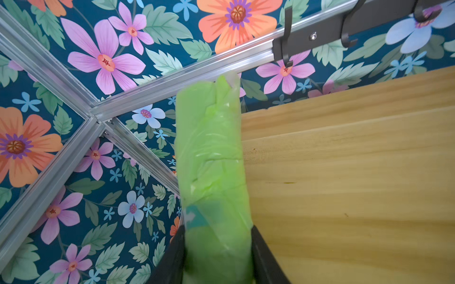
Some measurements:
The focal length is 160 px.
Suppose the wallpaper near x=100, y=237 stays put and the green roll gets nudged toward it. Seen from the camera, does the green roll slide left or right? left
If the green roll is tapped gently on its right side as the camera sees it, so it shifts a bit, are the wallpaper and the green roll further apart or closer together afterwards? closer together
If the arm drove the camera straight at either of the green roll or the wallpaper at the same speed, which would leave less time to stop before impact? the green roll
